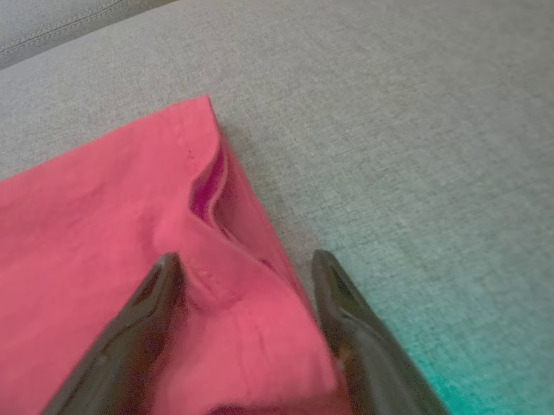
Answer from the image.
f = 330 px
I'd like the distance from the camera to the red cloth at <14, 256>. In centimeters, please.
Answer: Somewhere near 10.6 centimeters.
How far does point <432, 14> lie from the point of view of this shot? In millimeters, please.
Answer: About 178 millimeters from the camera.
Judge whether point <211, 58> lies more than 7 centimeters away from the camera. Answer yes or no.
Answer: yes
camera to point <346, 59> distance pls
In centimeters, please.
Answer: About 16.0 centimeters.
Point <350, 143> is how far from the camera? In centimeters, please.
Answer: The depth is 12.8 centimeters.
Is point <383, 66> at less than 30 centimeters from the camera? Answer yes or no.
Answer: yes
